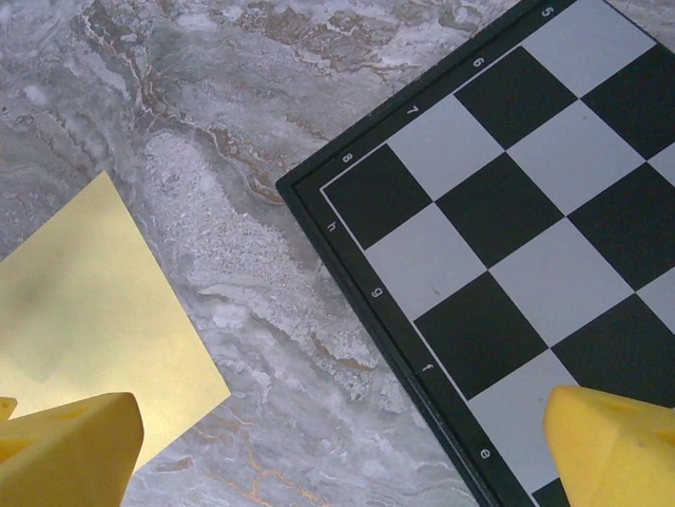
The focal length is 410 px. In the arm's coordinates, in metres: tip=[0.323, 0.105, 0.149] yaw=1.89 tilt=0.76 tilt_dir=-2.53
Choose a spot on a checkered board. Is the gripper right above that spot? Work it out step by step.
Checkered board: pixel (527, 211)
Spot straight below the gripper: (399, 391)
Error right in the image ≈ 0.061 m
Error up in the image ≈ 0.075 m
Image right, in the arm's axes = (cos(yaw), sin(yaw)) = (cos(1.89), sin(1.89)) = (-0.314, 0.949)
Image up, in the arm's axes = (-sin(yaw), cos(yaw)) = (-0.949, -0.314)
Move = error right × image right + error up × image up = 0.061 × (-0.314, 0.949) + 0.075 × (-0.949, -0.314) = (-0.090, 0.034) m
Goal = tip + move = (0.323, 0.105) + (-0.090, 0.034) = (0.233, 0.139) m
Length of the move = √((-0.090)² + 0.034²) = 0.096 m
Lined up (within 0.02 m)? 0.096 ≥ 0.02, so no
